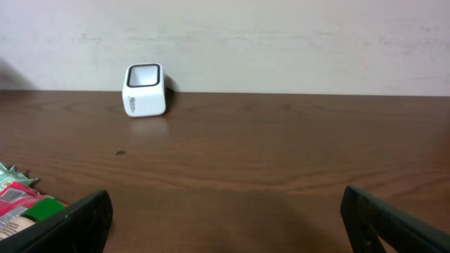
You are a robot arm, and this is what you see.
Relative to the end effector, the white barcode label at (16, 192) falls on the left.
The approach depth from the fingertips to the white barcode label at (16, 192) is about 15.3 centimetres.
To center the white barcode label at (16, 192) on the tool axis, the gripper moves 26.5 centimetres left and 12.8 centimetres down.
